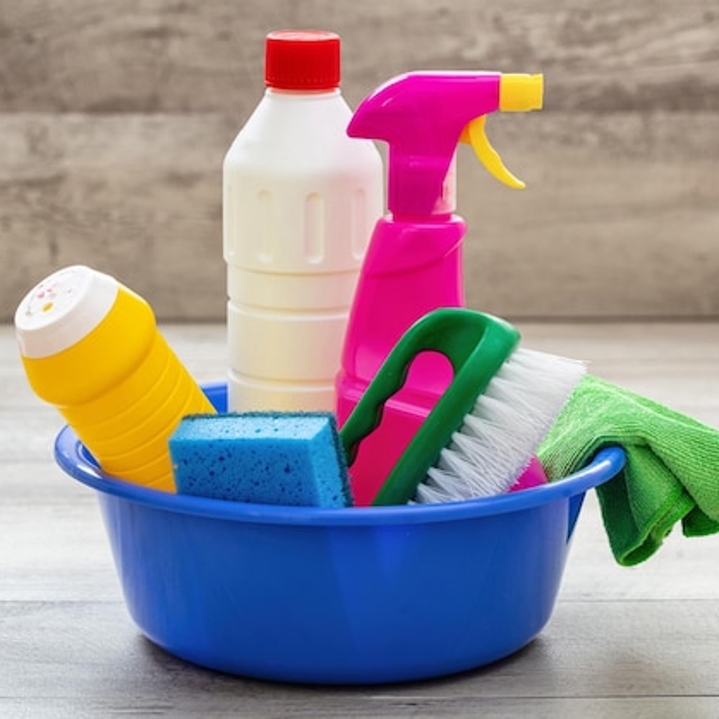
Verify: width of the yellow squeeze bottle near (107, 371) > 0.2 metres? (Y/N) N.
Estimate, in the real 3D scene, the distance from the yellow squeeze bottle near (107, 371) to the pink spray bottle near (419, 244). Answer in metres. Roughly is fine. Digits only. 0.2
Looking at this photo, what's the depth of the white plastic bottle near (296, 230) in metres? Roughly is fine. Digits only. 1.5
0.036 metres of clearance, enough for the white plastic bottle near (296, 230)? (Y/N) N.
